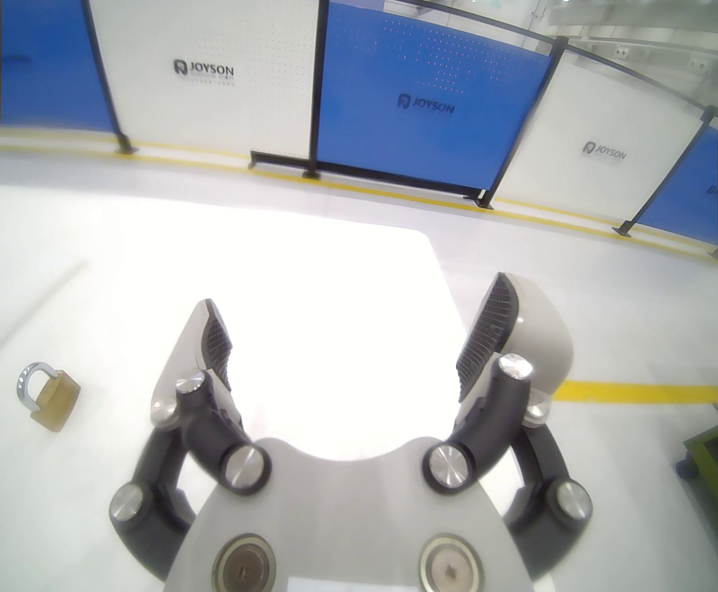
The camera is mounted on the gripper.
How far from the camera would you say the spot at pixel column 449, row 250 is?
Its depth is about 65.3 inches.
distance from camera to the spot at pixel column 581, row 265?
69.8 inches.
Find the distance between the spot at pixel column 179, row 196 and the camera.
63.4 inches or so.
How far back from the lens is the spot at pixel column 110, row 246?
Depth: 15.1 inches.
Does the spot at pixel column 615, row 379 lie beyond 20 inches of the camera?
Yep.
Looking at this photo, is the spot at pixel column 117, row 363 or the spot at pixel column 82, row 437 farther from where the picture was taken?
My answer is the spot at pixel column 117, row 363.
Tell me how far it is between the spot at pixel column 581, row 265 and the spot at pixel column 117, row 363.
Straight line: 92.1 inches.
